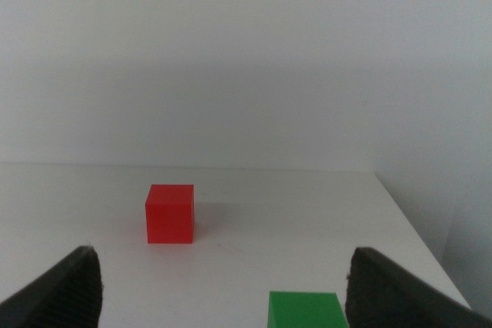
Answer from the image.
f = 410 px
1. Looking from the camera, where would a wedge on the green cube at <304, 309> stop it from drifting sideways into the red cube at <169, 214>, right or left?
left
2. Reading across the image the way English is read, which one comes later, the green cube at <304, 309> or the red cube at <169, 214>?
the green cube
